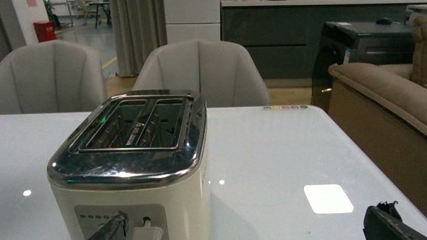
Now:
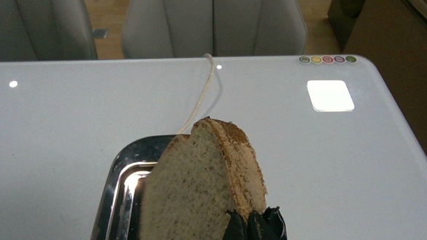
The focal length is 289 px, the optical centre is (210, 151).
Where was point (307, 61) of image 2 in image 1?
[269, 108]
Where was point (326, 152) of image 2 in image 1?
[282, 153]
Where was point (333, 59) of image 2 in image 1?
[289, 107]
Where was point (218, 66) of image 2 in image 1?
hidden
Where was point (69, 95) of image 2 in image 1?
hidden
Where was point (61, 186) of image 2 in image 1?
hidden
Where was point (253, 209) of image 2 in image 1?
on the gripper
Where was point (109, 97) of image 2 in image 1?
hidden
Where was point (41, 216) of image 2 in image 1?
[44, 191]
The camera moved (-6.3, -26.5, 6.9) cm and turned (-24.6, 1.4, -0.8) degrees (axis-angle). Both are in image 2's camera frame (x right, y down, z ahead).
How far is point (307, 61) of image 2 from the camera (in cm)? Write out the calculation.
Same point in image 1: (269, 108)
Lens distortion: small
With the camera's turn undone = (269, 108) rotated by (24.6, -1.4, 0.8) degrees = (273, -35)
Disparity in y = -35 - 61 = -96 px
Pixels from centre = -35 - 151 = -186 px
Depth = (focal length * move down - pixels from centre * move ahead) / disparity = (289 * (-26.5) - (-186) * 6.9) / (-96) = (-7658.5 - (-1283.4)) / (-96) = -6375.1 / (-96) = 66.4 cm
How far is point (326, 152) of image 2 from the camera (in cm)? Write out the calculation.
Same point in image 1: (282, 153)
Lens distortion: small
With the camera's turn undone = (282, 153) rotated by (24.6, -1.4, 0.8) degrees = (282, 23)
Disparity in y = 23 - 152 = -129 px
Pixels from centre = 23 - 151 = -128 px
Depth = (focal length * move down - pixels from centre * move ahead) / disparity = (289 * (-26.5) - (-128) * 6.9) / (-129) = (-7658.5 - (-883.2)) / (-129) = -6775.3 / (-129) = 52.5 cm
